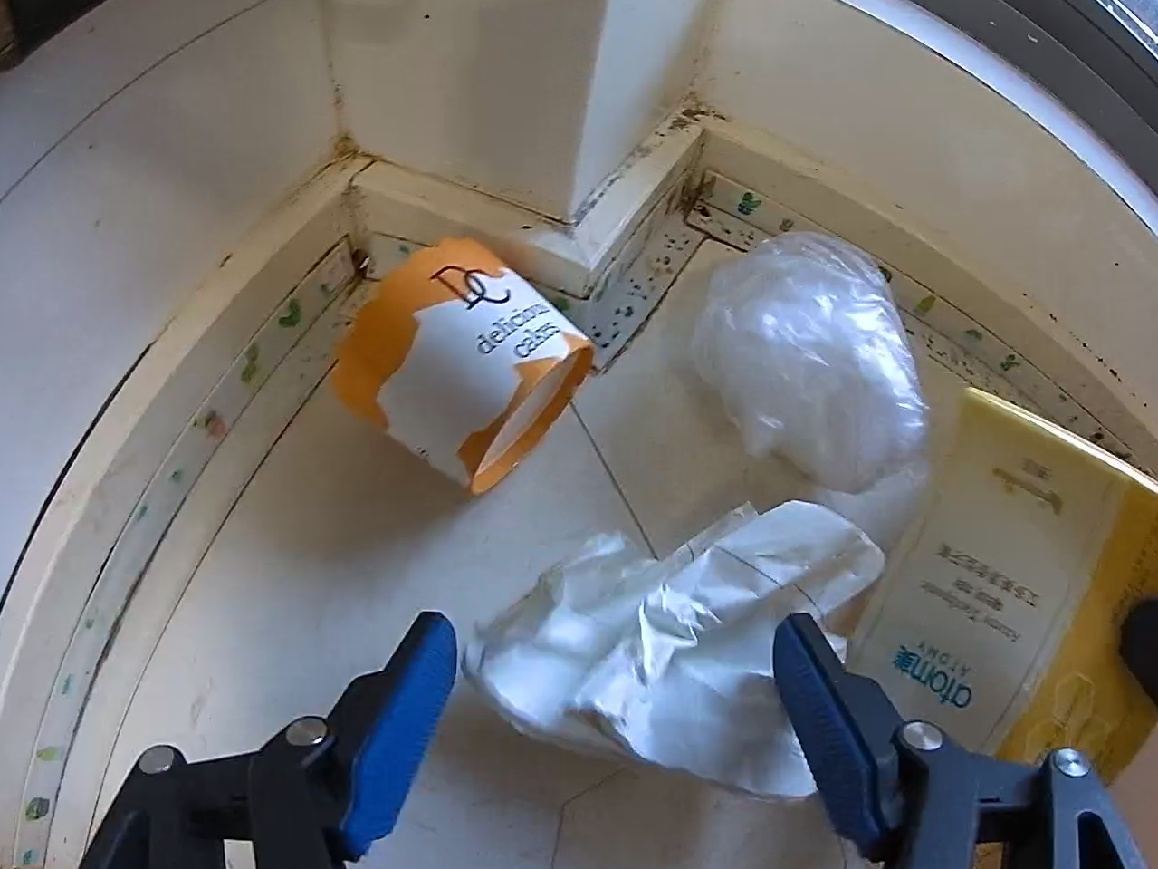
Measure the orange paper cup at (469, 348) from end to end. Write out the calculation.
Actual size ≈ 4.9 cm
Edges: (397, 443), (524, 279)
Size in the image = sqrt((524 - 397)^2 + (443 - 279)^2) = 207 px
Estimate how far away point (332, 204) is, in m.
0.143
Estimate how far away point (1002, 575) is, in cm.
10.3
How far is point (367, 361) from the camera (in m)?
0.116
